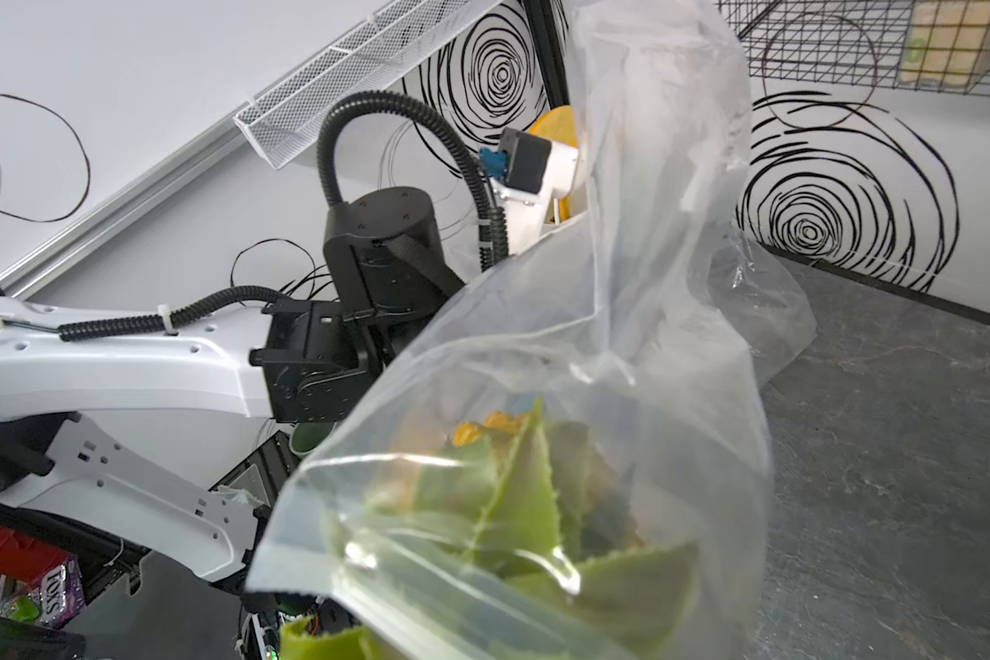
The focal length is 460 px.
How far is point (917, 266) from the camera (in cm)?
54.5
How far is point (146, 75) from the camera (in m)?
0.524
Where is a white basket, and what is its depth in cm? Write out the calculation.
Location: (391, 43)
Edges: (360, 23), (401, 77)
Size in pixels = √((401 − 360)² + (77 − 23)²) = 68 px
Real size ≈ 8.5 cm
Depth = focal length × real size / size in pixels = 460 × 8.5 / 68 = 57.5 cm
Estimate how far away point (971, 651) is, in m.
0.353
